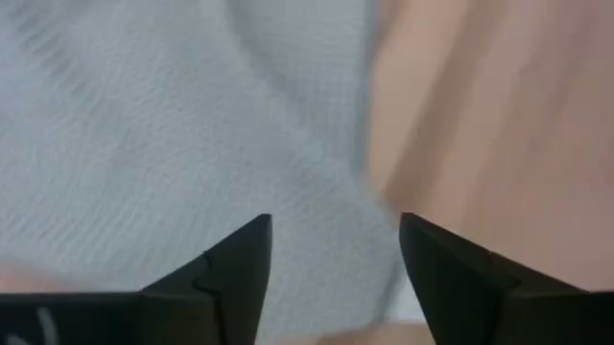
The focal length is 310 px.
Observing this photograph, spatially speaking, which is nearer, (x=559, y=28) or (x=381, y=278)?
(x=381, y=278)

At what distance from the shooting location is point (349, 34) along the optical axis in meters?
0.203

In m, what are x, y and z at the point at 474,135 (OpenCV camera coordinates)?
(0.102, -0.024, 0.191)

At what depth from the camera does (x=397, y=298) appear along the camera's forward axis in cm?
17.2

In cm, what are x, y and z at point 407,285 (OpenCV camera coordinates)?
(5.5, 6.2, 17.4)

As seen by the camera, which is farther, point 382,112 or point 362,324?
point 382,112

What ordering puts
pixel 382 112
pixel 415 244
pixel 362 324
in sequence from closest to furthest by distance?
pixel 415 244 → pixel 362 324 → pixel 382 112

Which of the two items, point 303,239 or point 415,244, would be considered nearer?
point 415,244

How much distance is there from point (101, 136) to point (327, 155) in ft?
0.454

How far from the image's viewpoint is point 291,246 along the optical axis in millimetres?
177

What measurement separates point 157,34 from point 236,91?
2.64 inches

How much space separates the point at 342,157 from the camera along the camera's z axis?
0.187 metres

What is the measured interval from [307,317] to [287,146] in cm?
9.8

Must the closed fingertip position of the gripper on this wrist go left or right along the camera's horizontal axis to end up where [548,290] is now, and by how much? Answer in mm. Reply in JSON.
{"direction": "right", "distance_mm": 34}

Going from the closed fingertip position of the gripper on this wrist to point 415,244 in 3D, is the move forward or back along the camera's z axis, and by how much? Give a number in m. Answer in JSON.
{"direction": "back", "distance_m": 0.018}

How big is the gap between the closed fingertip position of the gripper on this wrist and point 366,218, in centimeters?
7.5

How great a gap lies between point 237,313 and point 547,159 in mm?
206

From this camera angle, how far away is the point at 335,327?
0.169m

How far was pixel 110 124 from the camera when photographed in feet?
0.621

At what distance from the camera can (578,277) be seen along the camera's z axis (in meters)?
0.175

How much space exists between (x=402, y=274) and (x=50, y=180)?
0.700 feet

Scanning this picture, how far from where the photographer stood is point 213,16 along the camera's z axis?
204mm

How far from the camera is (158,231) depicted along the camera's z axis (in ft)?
0.583

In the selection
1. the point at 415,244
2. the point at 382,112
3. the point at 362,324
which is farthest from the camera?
the point at 382,112

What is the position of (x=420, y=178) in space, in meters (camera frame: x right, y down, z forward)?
(0.067, 0.002, 0.185)

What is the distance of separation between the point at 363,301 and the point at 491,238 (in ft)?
0.274

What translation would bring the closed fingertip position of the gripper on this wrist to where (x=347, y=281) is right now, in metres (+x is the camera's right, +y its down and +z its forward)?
(0.011, 0.041, 0.064)
